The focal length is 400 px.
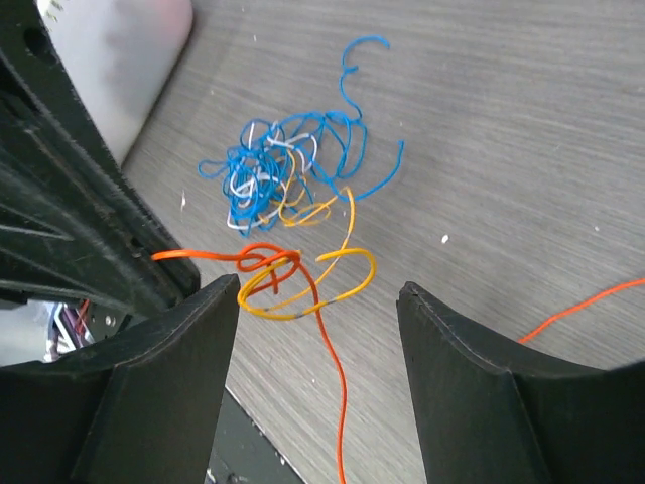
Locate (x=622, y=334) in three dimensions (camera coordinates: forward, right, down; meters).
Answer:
(0.194, 0.149, 0.046)

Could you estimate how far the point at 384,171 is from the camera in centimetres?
29.0

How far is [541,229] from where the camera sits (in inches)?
8.86

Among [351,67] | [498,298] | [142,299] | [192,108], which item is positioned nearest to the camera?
[142,299]

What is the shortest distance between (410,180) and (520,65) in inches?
3.98

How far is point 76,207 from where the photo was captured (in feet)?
0.332

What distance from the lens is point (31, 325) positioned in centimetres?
52.8

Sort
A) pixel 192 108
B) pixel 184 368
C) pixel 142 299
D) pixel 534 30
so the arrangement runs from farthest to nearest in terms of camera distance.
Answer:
1. pixel 192 108
2. pixel 534 30
3. pixel 142 299
4. pixel 184 368

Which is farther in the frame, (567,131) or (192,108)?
(192,108)

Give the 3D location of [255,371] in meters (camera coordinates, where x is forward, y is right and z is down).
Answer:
(0.310, -0.054, 0.102)

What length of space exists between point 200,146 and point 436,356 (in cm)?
37.9

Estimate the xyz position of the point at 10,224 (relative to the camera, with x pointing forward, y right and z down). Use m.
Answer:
(0.108, -0.086, -0.005)

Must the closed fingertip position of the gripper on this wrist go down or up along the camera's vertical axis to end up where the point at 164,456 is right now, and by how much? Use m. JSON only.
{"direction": "down", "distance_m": 0.028}

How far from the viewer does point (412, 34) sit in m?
0.305

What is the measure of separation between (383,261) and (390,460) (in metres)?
0.125

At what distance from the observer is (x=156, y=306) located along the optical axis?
11.7 centimetres

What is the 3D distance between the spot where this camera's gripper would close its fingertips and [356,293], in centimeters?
13.3

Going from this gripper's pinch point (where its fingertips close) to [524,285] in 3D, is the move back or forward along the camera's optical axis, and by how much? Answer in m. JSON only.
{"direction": "forward", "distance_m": 0.074}

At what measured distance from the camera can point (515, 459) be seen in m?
0.065

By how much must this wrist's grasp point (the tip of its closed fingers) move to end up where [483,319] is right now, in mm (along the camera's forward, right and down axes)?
(81, 96, 28)

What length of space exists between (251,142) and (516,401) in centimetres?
35.0

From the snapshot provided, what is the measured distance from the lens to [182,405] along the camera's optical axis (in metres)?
0.094

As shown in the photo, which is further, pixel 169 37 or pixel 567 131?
pixel 169 37

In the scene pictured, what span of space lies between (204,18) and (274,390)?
437mm

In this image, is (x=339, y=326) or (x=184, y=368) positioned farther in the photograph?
(x=339, y=326)

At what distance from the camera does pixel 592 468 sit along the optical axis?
4.9 cm

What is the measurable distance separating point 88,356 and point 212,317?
0.144ft
